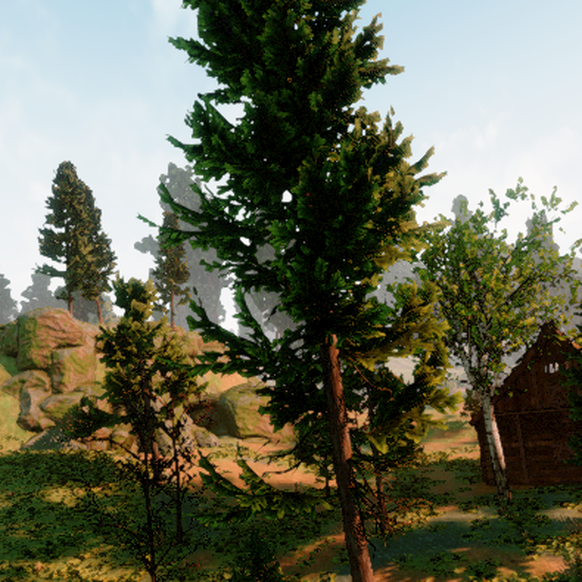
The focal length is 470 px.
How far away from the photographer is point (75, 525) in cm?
2178

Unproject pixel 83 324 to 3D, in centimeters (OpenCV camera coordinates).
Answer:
(-1713, 320, 4293)

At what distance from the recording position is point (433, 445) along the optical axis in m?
38.6

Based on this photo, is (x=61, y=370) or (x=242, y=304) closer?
(x=242, y=304)

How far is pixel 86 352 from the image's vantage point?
129 ft

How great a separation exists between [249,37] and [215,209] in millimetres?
4015

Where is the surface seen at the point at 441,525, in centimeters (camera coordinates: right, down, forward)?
(614, 961, 1768)

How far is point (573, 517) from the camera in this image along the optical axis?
16042 millimetres

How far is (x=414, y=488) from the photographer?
79.8 ft

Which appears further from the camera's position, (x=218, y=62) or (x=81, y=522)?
(x=81, y=522)

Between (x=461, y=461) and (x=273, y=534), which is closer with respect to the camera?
(x=273, y=534)

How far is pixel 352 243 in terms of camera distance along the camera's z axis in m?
11.1

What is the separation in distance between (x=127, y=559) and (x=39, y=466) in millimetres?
11469

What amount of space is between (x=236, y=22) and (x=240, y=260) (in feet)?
18.9

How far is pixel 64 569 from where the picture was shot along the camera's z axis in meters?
18.6

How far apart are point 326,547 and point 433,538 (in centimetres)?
427

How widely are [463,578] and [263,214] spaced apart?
1333 centimetres

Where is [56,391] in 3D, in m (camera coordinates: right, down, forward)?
(-16.82, 7.63, 37.00)

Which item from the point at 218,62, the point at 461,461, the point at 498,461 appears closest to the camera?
the point at 218,62

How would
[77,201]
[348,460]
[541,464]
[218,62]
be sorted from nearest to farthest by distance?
1. [348,460]
2. [218,62]
3. [541,464]
4. [77,201]

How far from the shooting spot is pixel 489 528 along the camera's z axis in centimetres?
1644

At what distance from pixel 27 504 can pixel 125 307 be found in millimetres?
10744

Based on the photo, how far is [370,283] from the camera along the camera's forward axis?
9958 millimetres
